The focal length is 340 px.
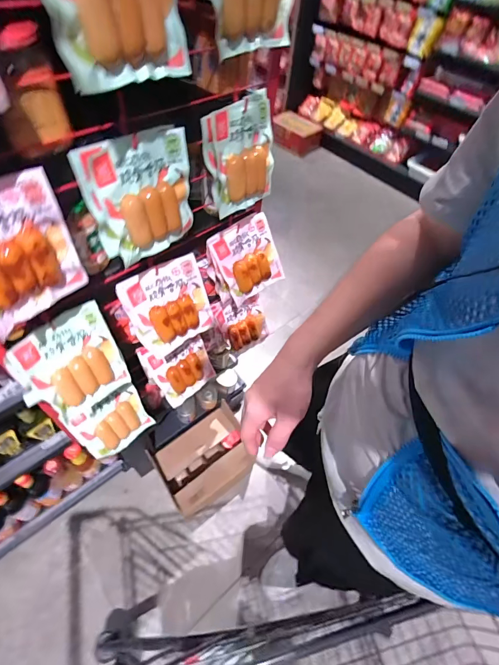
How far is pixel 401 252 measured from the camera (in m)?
0.393

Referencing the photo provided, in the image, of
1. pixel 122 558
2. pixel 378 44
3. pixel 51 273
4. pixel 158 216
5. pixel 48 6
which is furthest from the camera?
pixel 378 44

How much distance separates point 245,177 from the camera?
1.604 feet

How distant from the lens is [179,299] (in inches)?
22.03

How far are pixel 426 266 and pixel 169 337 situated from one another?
15.79 inches

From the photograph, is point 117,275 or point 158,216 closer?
point 158,216

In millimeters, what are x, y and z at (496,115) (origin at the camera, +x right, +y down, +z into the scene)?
(172, -154, 226)

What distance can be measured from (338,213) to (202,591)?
80.42 inches

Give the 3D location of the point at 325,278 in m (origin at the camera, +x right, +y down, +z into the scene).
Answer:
(0.427, -0.322, 1.906)

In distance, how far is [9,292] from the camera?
13.38 inches

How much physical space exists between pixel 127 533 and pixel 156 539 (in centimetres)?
9.9

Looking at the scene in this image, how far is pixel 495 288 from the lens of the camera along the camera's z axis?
0.223 meters

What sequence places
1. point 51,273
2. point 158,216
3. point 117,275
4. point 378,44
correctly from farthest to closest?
1. point 378,44
2. point 117,275
3. point 158,216
4. point 51,273

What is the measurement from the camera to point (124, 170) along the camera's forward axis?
0.372m

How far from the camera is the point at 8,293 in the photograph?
1.112 feet

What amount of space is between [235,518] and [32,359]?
1.026m

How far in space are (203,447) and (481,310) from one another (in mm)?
1094

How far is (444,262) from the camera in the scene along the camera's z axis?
0.423 meters

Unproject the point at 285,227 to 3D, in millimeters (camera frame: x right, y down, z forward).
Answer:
(221, -664, 2036)

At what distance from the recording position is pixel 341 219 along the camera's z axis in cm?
216.6

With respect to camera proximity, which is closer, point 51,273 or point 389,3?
point 51,273

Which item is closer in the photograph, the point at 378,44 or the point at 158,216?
the point at 158,216

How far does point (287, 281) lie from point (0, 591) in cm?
159.6
